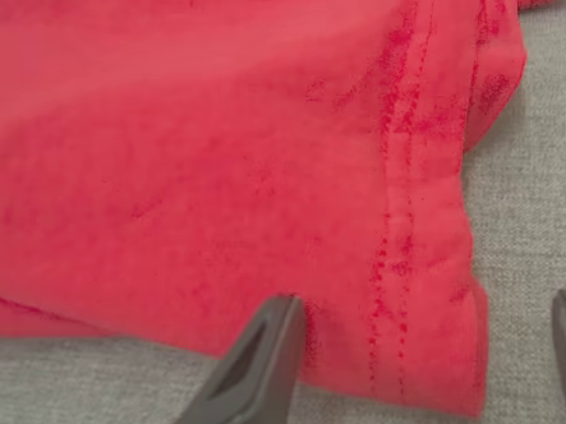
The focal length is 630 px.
what depth is the spot at pixel (174, 26) at
(Unit: millimeters) Reply in plain English.
=> Seen from the camera, the spot at pixel (174, 26) lies at a depth of 183 millimeters.
Which is at a greater distance from the camera, the spot at pixel (145, 21) or the spot at pixel (403, 113)? Reply in plain English.
=> Of the two, the spot at pixel (145, 21) and the spot at pixel (403, 113), the farther is the spot at pixel (145, 21).
How far off is the spot at pixel (518, 268) from whoever took this picture (millimeters)? Reply in plain English.
=> The spot at pixel (518, 268) appears at a camera distance of 130 millimeters.
I'd like the distance from the camera to the spot at pixel (28, 341). (Unit: millimeters) Reply in plain English.
=> Seen from the camera, the spot at pixel (28, 341) lies at a depth of 158 millimeters.
If I drew a straight line from the spot at pixel (518, 268) to the spot at pixel (44, 100), how long would it be (millimeters)? Reply in plain English.
=> A string stretched from the spot at pixel (518, 268) to the spot at pixel (44, 100) would measure 108 millimeters.
